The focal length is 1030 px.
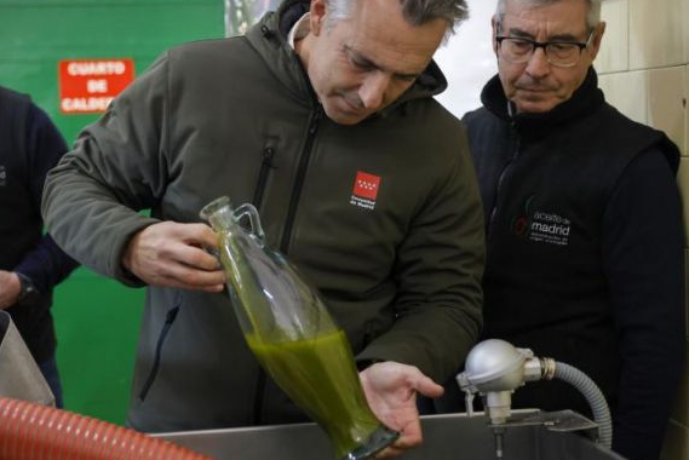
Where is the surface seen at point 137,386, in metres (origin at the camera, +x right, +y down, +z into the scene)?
(-0.32, 0.24, 1.59)

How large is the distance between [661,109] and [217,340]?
1.05 m

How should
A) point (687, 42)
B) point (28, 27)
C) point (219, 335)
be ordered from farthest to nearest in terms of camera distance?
point (28, 27) > point (687, 42) > point (219, 335)

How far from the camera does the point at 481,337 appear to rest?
6.44ft

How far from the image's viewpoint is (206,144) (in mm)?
1509

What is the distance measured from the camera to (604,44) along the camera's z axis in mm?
2277

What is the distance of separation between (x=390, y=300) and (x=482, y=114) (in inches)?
26.1

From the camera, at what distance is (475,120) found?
6.94ft

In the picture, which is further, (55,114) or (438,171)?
(55,114)

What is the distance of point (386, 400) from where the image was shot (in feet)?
4.28

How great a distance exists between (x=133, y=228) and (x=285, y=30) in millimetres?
447

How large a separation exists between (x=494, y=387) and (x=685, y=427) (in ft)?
2.99

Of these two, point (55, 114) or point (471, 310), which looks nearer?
point (471, 310)

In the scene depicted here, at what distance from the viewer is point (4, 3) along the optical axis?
407 cm

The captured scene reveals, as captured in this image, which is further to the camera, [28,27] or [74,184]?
[28,27]

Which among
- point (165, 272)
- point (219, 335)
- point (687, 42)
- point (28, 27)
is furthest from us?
point (28, 27)

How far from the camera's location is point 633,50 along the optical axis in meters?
2.15

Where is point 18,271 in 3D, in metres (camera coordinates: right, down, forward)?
(-0.74, 0.09, 2.30)

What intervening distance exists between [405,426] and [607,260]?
2.22ft

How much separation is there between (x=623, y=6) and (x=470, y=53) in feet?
1.25

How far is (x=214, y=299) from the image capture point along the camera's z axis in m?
1.49

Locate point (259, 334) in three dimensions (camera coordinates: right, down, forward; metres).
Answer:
(-0.10, 0.12, 1.22)

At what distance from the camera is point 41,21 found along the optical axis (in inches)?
162
